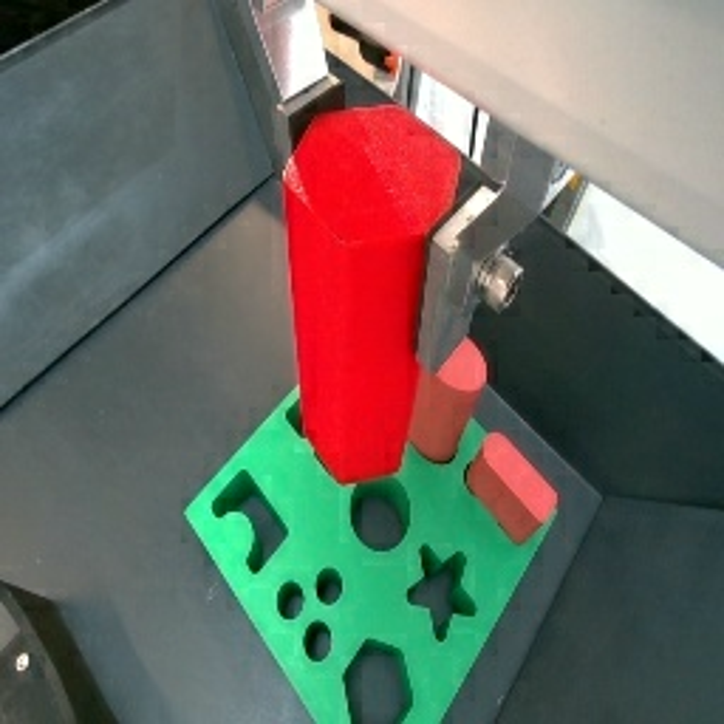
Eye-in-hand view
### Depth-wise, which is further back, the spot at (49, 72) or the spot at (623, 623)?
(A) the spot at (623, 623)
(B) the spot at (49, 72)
B

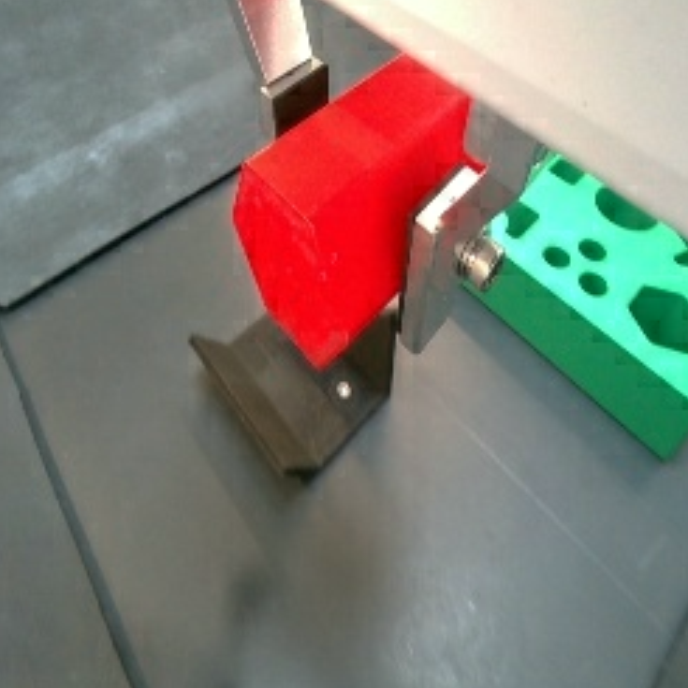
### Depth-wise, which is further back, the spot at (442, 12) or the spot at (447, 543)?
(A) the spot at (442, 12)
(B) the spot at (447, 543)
B

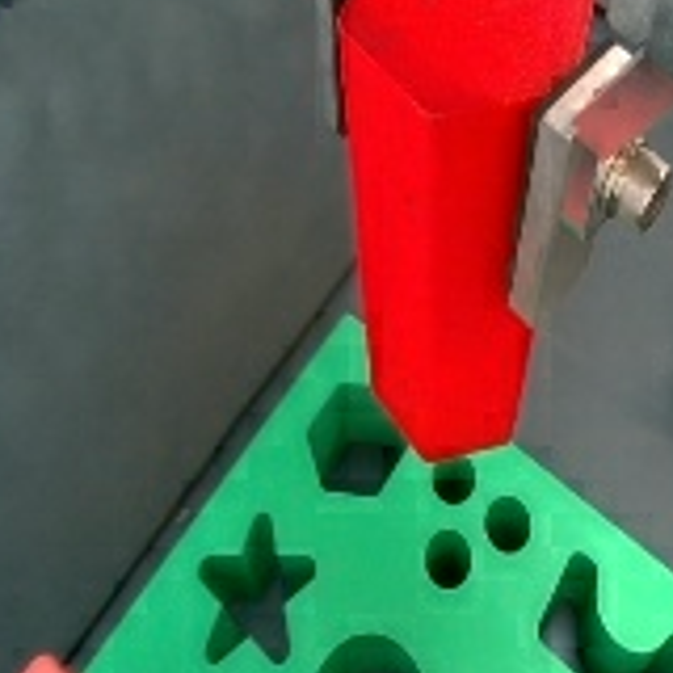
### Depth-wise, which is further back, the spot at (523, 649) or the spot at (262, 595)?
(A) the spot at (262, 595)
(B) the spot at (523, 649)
A

